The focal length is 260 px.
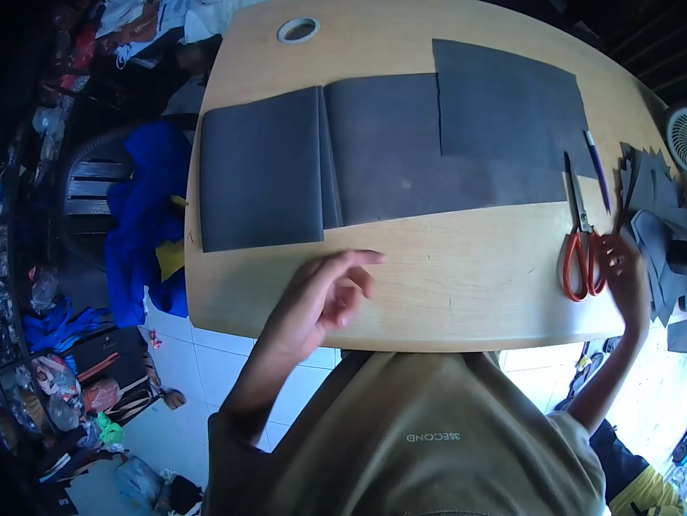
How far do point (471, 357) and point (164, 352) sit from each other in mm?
1659

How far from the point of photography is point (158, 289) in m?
0.654

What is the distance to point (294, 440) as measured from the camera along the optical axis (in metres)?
0.204

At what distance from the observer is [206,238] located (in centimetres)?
31.5

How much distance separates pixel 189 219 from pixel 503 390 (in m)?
0.486

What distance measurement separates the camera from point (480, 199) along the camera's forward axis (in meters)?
0.285

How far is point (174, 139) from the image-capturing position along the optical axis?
665 millimetres

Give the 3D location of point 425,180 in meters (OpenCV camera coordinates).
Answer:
(0.095, -0.092, 0.290)

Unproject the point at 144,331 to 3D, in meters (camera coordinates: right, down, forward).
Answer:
(-1.303, 0.457, 1.303)

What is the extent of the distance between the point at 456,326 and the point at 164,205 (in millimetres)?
841

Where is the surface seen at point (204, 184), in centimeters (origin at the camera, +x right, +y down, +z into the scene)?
(-18.7, -9.8, 31.0)

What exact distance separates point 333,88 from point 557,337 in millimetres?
472

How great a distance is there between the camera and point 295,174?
29.9 centimetres

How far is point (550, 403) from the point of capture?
3.231 feet

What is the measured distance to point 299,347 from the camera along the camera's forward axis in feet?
0.792

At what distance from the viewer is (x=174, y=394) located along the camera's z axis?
1.214 meters

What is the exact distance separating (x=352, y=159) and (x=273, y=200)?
105 mm

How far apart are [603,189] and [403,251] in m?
0.347
